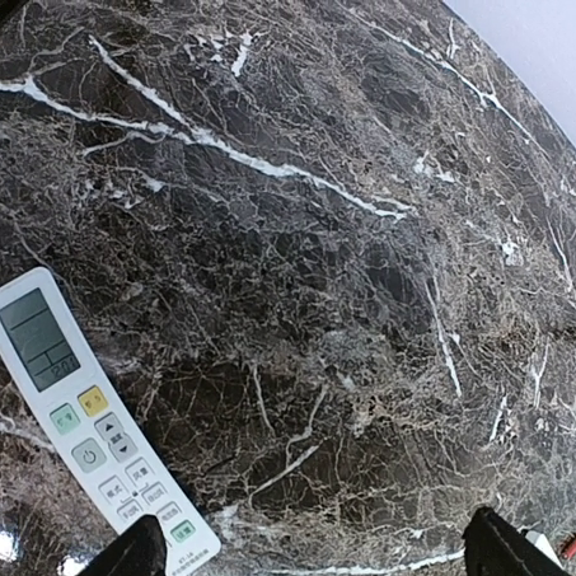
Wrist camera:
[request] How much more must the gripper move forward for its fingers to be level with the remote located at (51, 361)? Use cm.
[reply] 6.9
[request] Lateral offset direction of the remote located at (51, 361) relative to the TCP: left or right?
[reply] left
